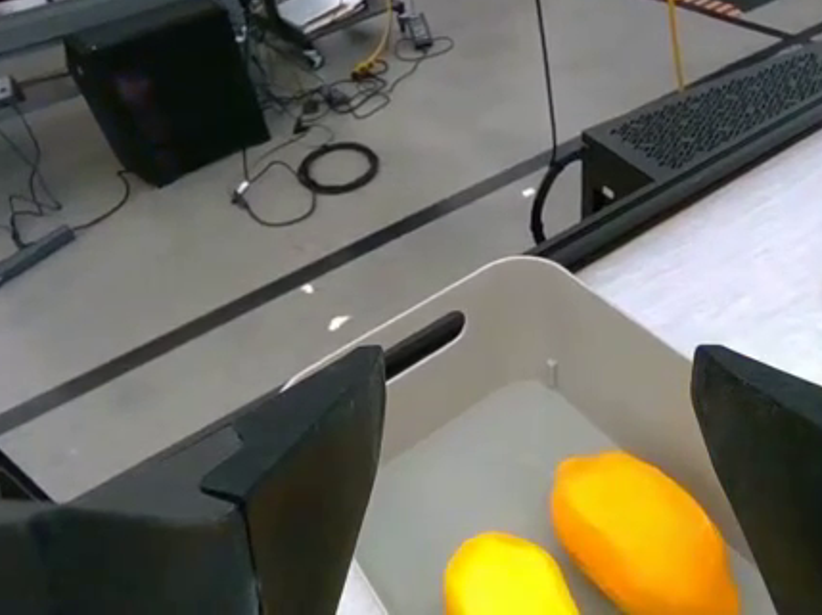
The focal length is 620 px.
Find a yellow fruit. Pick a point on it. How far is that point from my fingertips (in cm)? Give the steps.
Where the fingertips would meet: pixel (540, 385), depth: about 11.0 cm
Yellow fruit: pixel (504, 579), depth: about 22.2 cm
Forward = object depth - fingertip depth = 22.2 - 11.0 = 11.2 cm
Right of the fingertips: about -0.2 cm
Down from the fingertips: about 8.9 cm
Distance = sqrt(forward^2 + right^2 + down^2) = sqrt(11.2^2 + (-0.2)^2 + 8.9^2) = 14.3 cm
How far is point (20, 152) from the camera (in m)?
2.484
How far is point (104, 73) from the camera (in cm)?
191.4
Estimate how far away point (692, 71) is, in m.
2.462
